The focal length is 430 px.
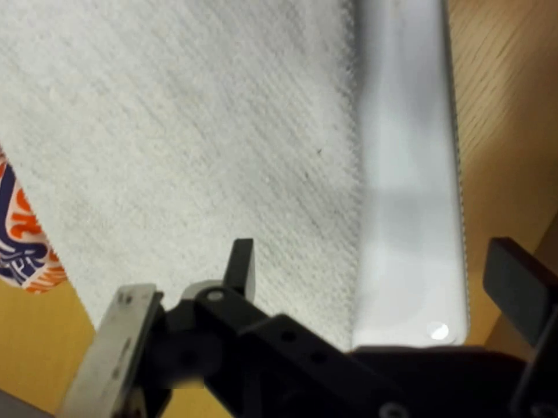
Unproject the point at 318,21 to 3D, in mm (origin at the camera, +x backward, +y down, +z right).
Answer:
(-191, -84, 18)

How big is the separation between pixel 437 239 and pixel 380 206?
3.4 centimetres

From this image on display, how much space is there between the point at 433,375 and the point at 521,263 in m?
0.07

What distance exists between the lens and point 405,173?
208 mm

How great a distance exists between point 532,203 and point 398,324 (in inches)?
8.34

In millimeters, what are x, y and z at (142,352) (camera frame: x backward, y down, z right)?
(-96, 32, -30)

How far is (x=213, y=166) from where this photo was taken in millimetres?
244

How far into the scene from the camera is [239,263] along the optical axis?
0.444 feet

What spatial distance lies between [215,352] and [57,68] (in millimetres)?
211

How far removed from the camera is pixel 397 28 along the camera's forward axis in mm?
185

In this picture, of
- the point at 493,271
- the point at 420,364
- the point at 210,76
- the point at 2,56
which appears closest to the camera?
the point at 420,364

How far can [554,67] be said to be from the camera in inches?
12.66

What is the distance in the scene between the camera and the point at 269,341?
0.09m

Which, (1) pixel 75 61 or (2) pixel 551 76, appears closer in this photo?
(1) pixel 75 61

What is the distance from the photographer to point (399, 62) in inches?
7.49

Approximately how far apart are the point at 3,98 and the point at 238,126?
14.9 centimetres

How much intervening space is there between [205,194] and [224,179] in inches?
0.69

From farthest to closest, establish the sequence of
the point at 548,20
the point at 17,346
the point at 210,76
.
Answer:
the point at 17,346, the point at 548,20, the point at 210,76

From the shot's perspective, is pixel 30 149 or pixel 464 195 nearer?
pixel 30 149

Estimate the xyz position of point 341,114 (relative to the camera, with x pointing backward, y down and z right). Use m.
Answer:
(-0.203, -0.046, 0.030)

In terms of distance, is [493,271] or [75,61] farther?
[75,61]

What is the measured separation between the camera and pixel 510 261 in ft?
0.46

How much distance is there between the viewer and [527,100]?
1.102 ft
